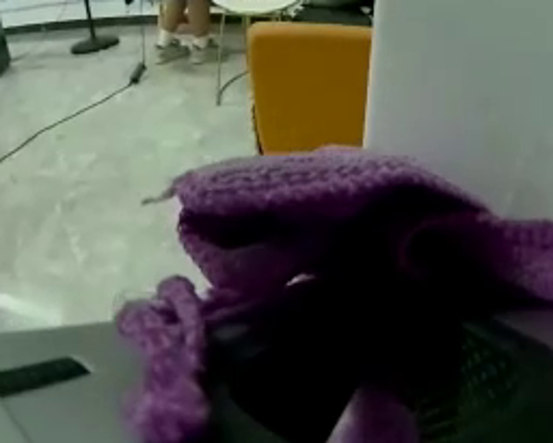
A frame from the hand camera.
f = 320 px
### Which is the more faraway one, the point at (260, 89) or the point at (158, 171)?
the point at (158, 171)

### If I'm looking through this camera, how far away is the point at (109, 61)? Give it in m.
2.25 meters

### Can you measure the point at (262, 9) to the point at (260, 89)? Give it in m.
0.77 meters

